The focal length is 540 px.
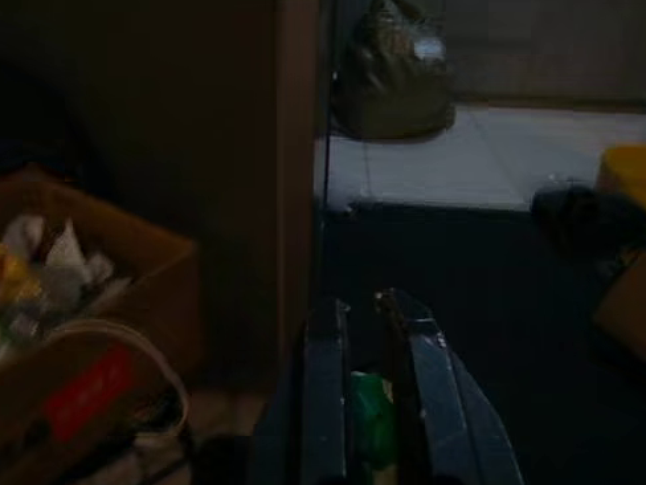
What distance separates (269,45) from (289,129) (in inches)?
4.71

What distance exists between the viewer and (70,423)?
517mm

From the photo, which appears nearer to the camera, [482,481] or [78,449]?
[482,481]

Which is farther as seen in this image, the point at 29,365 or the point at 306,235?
the point at 306,235

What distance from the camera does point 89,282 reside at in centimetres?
57.2

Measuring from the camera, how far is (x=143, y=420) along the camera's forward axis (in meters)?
0.60

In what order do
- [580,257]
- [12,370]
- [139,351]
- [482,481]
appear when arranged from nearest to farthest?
[482,481]
[580,257]
[12,370]
[139,351]

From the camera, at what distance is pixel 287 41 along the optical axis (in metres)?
0.71

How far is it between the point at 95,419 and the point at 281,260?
1.352ft

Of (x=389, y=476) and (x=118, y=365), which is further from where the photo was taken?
(x=118, y=365)

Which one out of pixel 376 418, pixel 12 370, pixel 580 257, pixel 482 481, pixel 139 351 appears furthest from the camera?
pixel 139 351

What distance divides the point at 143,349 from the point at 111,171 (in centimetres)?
38.9

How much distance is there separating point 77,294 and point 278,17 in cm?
41.8

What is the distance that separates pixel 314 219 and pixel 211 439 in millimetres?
444

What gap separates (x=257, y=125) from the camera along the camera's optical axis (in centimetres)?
77.2

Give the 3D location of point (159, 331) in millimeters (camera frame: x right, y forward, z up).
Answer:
(-177, 580, -97)

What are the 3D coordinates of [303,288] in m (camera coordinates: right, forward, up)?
(-0.033, 0.920, -0.078)

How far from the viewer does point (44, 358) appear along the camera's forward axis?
0.47 metres

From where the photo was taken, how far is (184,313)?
0.61 metres

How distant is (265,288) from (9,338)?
0.50 m

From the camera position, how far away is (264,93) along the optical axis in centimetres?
74.5

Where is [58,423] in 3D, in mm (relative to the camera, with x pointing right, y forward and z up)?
(-250, 505, -171)

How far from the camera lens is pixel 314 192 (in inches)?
33.22
